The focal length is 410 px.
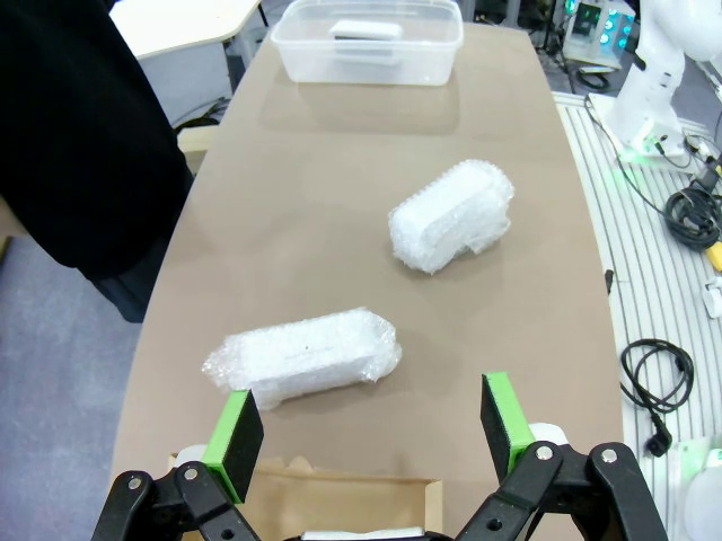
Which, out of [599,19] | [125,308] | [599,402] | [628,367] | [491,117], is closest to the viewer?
[599,402]

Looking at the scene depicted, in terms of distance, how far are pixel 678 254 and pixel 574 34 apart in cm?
231.5

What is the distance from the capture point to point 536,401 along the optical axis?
0.41 meters

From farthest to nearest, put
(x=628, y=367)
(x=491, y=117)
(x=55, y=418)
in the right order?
(x=55, y=418)
(x=491, y=117)
(x=628, y=367)

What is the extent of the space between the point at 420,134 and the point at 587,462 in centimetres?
59.0

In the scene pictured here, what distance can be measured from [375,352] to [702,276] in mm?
711

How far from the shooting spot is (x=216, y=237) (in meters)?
0.54

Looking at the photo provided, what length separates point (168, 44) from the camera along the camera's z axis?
0.85 metres

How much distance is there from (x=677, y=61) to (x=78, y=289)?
2.31 m

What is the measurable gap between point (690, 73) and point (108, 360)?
4.21m

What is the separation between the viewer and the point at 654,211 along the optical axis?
0.70m

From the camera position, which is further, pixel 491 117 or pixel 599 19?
pixel 599 19

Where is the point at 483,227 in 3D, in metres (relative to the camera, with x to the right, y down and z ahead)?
(0.136, -0.059, 0.459)

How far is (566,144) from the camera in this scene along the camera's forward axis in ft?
1.96

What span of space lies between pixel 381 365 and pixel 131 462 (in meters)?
0.33

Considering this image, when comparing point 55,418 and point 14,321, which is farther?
point 14,321

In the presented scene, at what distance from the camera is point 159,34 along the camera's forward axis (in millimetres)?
891

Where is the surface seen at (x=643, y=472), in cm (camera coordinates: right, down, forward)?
(42.0, 29.4, 46.7)

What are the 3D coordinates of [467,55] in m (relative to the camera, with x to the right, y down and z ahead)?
(0.205, -0.448, 0.725)

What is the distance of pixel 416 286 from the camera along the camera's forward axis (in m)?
0.49

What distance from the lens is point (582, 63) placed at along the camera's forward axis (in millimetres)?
2168

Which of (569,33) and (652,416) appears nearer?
(652,416)

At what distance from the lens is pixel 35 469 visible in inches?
47.78
